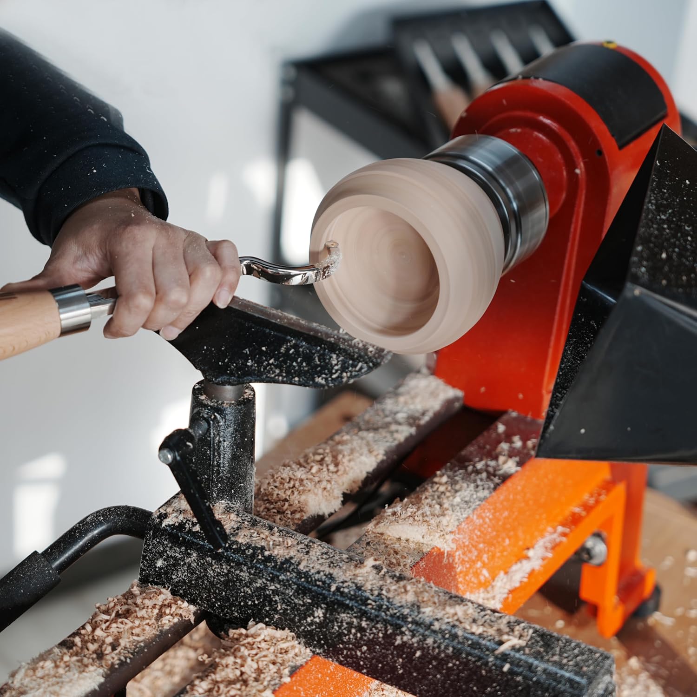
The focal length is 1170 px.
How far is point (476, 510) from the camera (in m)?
0.742
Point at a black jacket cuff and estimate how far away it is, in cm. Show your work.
Location: (93, 184)
Opposite edges: (26, 210), (148, 167)
Size in pixels = √((148 - 26)² + (210 - 167)²) = 129 px
Physical size ≈ 8.0 cm
Depth = focal length · physical size / size in pixels = 1170 · 8.0 / 129 = 72.6 cm
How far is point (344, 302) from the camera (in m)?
0.693
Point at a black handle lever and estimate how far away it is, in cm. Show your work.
Location: (191, 480)
Opposite edges: (177, 430), (214, 549)
Size in pixels = √((214 - 177)² + (549 - 430)²) = 125 px
Physical size ≈ 6.6 cm
Depth = focal length · physical size / size in pixels = 1170 · 6.6 / 125 = 61.8 cm
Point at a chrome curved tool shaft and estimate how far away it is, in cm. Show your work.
Location: (247, 267)
Opposite edges: (59, 309), (339, 260)
Size in pixels = √((339 - 59)² + (309 - 260)²) = 284 px
Physical size ≈ 15.7 cm
Depth = focal length · physical size / size in pixels = 1170 · 15.7 / 284 = 64.7 cm
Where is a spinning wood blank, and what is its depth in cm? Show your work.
Location: (409, 253)
Opposite edges: (395, 160), (423, 352)
Size in pixels = √((423 - 395)² + (352 - 160)²) = 194 px
Physical size ≈ 11.1 cm
Depth = focal length · physical size / size in pixels = 1170 · 11.1 / 194 = 66.9 cm
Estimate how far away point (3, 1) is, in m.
0.907
